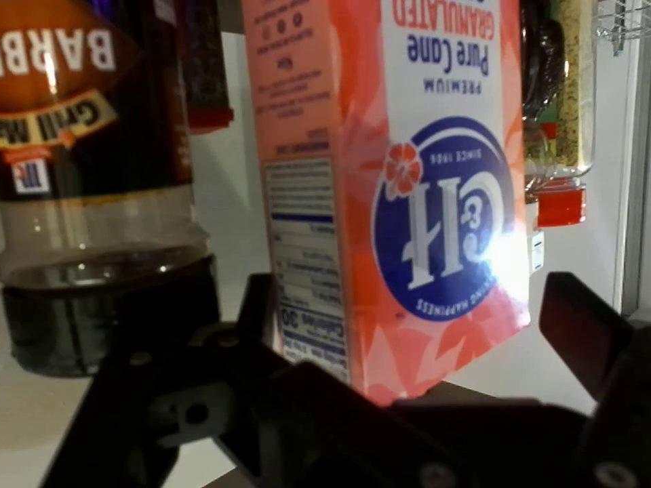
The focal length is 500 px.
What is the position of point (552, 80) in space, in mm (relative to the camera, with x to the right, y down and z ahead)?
(117, -84, 259)

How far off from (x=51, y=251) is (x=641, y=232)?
2510 mm

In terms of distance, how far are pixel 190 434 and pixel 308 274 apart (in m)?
0.05

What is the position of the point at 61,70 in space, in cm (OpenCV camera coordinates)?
(-5.6, -3.7, 10.6)

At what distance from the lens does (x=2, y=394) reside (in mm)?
369

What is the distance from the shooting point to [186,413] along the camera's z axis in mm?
114

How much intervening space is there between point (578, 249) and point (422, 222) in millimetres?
1297

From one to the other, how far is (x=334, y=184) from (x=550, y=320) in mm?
84

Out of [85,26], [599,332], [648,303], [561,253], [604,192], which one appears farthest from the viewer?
[648,303]

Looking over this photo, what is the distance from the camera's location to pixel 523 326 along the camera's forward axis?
0.19 meters

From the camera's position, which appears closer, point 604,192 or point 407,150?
point 407,150

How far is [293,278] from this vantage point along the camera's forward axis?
5.80 inches

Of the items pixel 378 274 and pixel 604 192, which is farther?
pixel 604 192

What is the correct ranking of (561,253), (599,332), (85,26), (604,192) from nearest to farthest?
(85,26) < (599,332) < (561,253) < (604,192)

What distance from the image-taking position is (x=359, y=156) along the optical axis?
12.9cm

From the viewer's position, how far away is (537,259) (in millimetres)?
1011

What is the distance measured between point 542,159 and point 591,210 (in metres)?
1.20

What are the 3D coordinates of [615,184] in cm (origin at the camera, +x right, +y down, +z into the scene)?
(83.2, -17.0, 144.1)

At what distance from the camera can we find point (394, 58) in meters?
0.13

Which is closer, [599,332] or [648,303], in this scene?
[599,332]

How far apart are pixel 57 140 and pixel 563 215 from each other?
11.05 inches

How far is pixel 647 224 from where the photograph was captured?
215.2cm

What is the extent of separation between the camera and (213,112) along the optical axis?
0.17 metres
